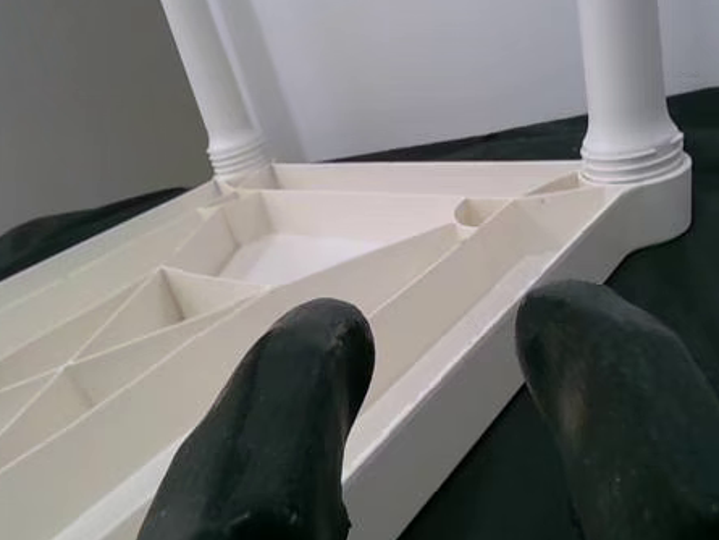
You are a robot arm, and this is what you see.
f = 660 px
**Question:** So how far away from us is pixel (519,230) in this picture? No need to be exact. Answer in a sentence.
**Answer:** The distance from the camera to pixel (519,230) is 0.30 m.

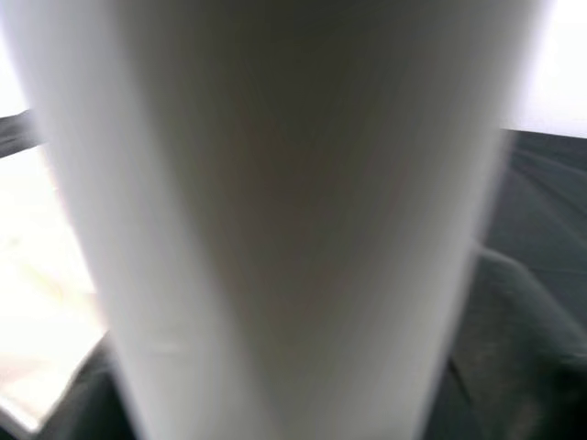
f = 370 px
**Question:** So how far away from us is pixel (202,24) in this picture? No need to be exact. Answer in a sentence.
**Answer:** The distance from the camera to pixel (202,24) is 0.08 m.

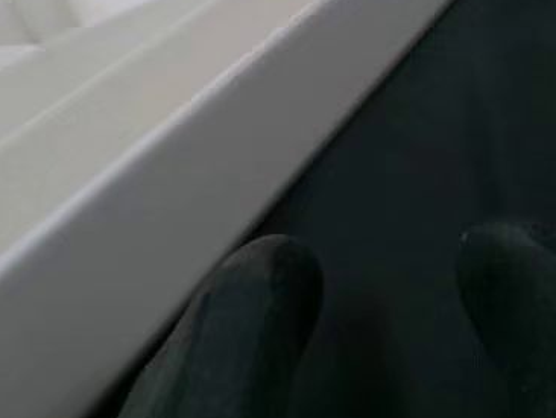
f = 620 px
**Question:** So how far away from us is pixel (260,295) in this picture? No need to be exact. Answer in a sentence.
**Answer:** The distance from the camera to pixel (260,295) is 0.08 m.

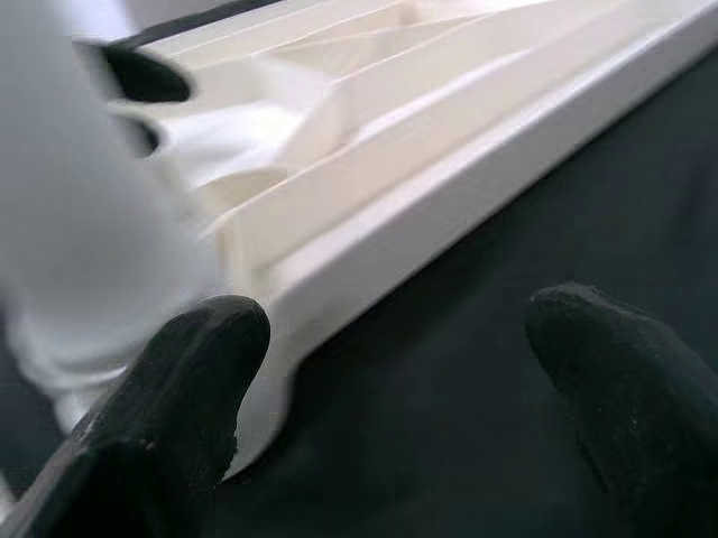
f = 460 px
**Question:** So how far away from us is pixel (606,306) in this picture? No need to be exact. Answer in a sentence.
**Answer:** The distance from the camera to pixel (606,306) is 0.08 m.

